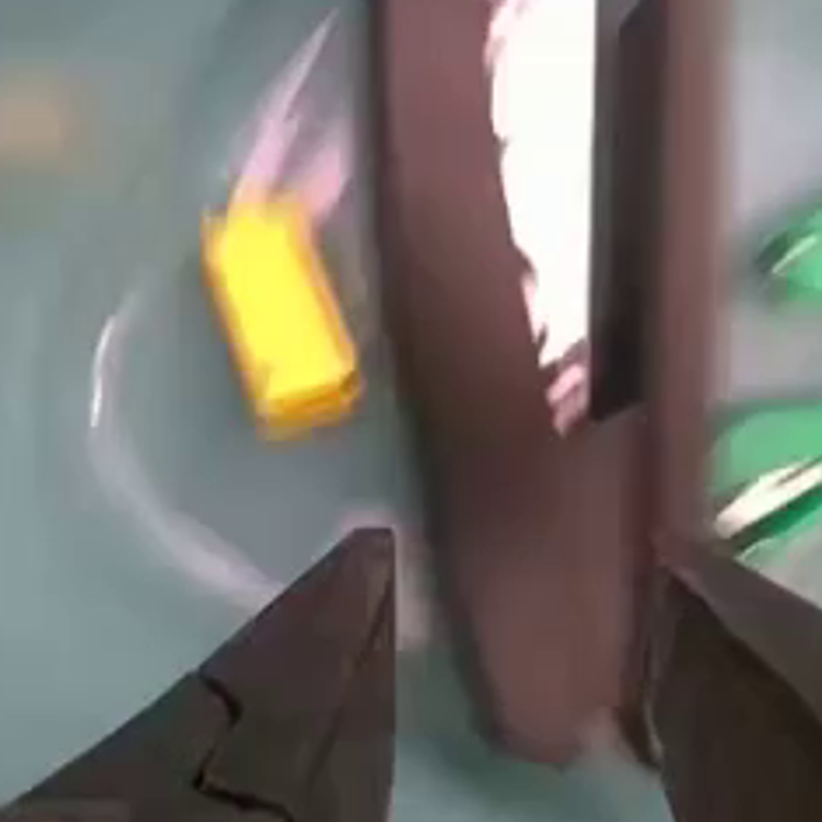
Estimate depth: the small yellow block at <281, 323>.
18.3 centimetres
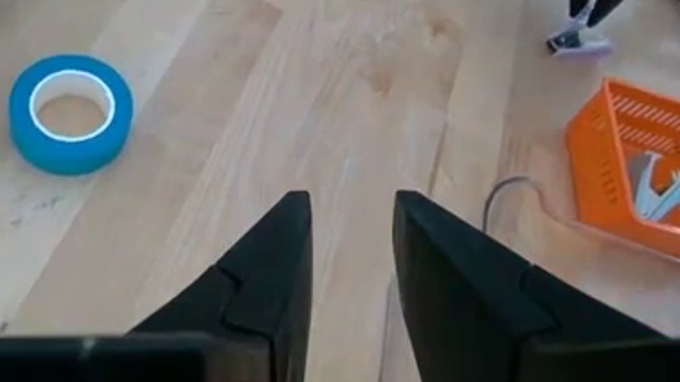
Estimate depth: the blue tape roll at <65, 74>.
31.5 centimetres
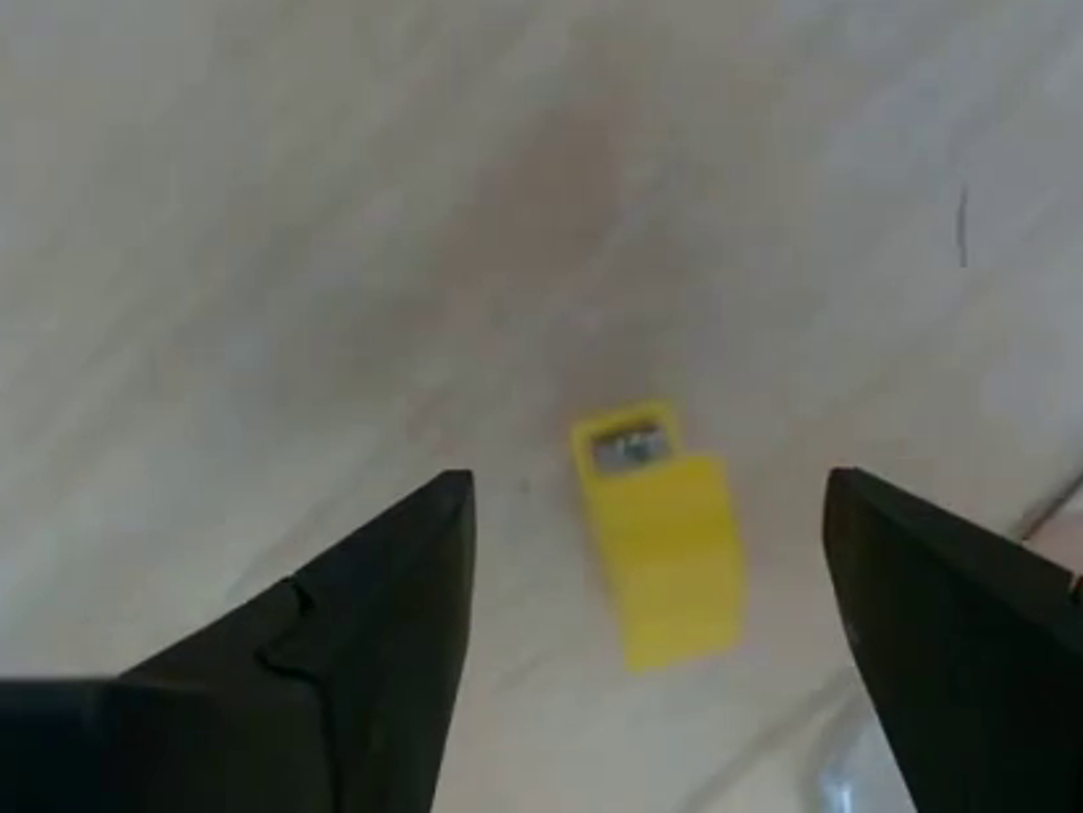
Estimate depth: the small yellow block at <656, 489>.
13.4 centimetres
